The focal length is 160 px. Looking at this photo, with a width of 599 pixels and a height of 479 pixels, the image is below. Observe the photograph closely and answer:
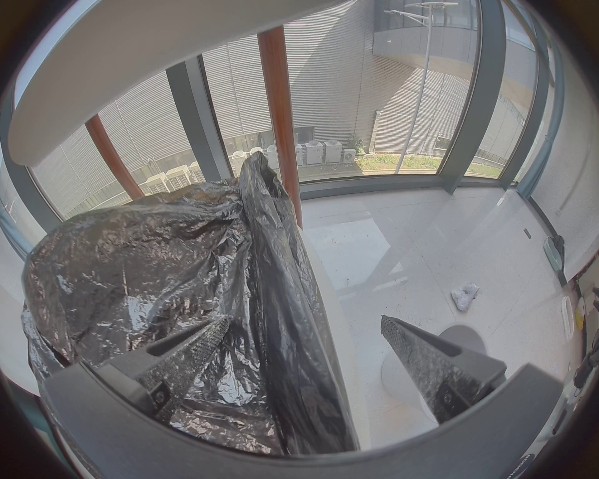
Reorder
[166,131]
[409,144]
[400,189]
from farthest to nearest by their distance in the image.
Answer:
1. [400,189]
2. [409,144]
3. [166,131]

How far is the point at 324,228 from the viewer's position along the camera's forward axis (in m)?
0.728

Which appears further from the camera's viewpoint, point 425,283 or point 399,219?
point 399,219

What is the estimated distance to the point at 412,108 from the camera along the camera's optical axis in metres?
0.582

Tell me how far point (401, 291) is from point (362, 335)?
0.760 feet

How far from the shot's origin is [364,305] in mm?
520

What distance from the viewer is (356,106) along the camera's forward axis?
57.1cm

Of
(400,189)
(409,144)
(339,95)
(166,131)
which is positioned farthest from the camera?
(400,189)

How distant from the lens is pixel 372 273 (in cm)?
59.1

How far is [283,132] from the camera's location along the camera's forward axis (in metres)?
0.174

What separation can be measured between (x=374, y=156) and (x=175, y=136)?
0.948m

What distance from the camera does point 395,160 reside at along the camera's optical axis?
2.704 feet

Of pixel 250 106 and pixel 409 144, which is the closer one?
pixel 250 106

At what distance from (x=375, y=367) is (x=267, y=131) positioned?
955 mm

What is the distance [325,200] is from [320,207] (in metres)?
0.067

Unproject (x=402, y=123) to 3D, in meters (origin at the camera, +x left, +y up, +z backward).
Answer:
(-0.545, 0.610, -0.649)

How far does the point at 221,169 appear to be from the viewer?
1.877ft

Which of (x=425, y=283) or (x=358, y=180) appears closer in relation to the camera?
(x=425, y=283)

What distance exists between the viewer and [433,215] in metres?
0.776

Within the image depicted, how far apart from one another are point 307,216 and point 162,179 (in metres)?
0.716

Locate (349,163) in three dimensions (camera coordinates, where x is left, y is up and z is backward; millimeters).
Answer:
(-270, 404, -798)

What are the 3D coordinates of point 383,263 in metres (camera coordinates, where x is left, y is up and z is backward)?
(-0.347, -0.098, -0.616)

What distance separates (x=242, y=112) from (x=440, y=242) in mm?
1085
